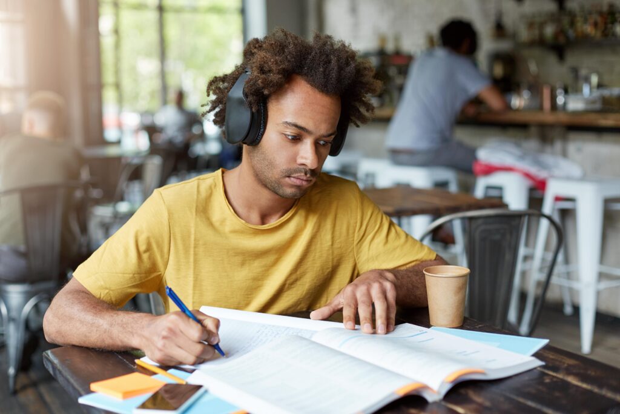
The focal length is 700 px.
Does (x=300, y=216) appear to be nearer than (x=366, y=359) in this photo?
No

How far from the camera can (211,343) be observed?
3.47ft

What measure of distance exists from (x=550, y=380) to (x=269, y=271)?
672 millimetres

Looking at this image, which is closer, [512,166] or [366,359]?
[366,359]

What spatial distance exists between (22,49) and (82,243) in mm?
5845

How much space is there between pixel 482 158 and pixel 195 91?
815 centimetres

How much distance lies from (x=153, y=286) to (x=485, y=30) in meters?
4.54

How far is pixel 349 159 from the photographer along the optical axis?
4.91 m

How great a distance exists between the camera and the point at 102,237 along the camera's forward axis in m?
4.82

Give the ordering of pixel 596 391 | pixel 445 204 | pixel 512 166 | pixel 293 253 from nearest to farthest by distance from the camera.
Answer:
1. pixel 596 391
2. pixel 293 253
3. pixel 445 204
4. pixel 512 166

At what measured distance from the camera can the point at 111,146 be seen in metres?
7.70

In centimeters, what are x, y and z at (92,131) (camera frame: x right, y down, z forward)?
(-273, -94, 882)

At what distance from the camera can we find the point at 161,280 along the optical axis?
1490 millimetres

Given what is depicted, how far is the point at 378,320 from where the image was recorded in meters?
1.20

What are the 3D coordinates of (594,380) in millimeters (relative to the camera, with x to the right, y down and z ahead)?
(409, 248, 1008)

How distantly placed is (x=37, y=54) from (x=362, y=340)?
8516mm

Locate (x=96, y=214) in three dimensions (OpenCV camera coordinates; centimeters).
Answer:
(-148, 5, 489)

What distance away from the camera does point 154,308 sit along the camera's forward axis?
1.73 metres

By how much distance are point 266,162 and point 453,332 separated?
0.53 meters

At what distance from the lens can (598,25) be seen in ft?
14.5

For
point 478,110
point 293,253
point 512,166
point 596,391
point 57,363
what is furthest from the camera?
point 478,110

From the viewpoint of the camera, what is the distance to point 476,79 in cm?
417

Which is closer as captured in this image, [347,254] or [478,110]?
[347,254]
